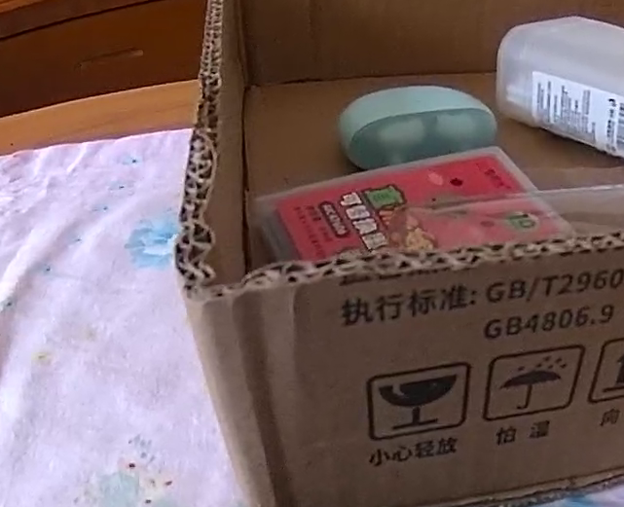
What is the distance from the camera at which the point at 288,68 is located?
346mm

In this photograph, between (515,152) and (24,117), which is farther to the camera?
(24,117)

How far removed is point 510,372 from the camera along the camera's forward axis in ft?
0.450

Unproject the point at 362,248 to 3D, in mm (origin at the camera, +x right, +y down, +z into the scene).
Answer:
(14, -1, 209)

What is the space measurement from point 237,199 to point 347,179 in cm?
4.5

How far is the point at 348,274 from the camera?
0.388ft

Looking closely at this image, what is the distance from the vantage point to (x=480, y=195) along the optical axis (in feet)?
0.740

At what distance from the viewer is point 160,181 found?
307 mm

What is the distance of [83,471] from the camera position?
18.6 cm

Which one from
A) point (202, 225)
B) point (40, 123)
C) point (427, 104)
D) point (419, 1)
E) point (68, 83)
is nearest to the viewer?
point (202, 225)

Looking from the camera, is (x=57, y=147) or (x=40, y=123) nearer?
(x=57, y=147)

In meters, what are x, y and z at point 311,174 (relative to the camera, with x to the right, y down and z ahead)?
(-0.001, -0.030, 0.271)

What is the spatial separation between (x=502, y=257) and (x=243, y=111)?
222 millimetres

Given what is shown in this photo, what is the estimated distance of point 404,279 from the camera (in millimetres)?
120

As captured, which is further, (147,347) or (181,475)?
(147,347)

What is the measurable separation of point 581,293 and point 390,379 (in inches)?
1.54

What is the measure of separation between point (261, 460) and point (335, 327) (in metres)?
0.037

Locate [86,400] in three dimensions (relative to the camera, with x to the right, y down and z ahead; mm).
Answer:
(-69, 42, 208)

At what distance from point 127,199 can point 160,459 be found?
0.460 ft

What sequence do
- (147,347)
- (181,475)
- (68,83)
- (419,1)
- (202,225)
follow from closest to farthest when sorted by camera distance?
(202,225) → (181,475) → (147,347) → (419,1) → (68,83)

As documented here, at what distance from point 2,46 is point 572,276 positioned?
3.360 ft

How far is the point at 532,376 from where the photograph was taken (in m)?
0.139

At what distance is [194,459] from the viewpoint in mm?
186
